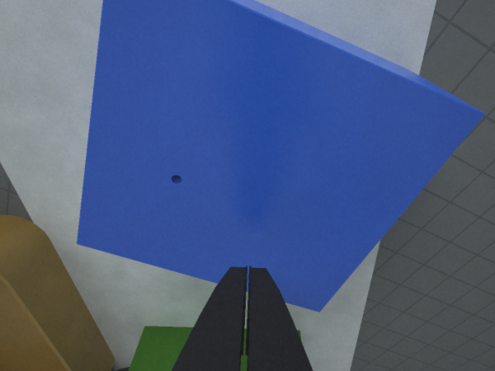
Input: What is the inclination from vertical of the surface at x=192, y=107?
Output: 90 deg
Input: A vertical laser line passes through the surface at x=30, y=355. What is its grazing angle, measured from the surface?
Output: 90 deg
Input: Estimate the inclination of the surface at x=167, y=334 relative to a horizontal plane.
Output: 90 deg
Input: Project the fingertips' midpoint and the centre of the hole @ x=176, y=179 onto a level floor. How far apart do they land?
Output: 46 mm
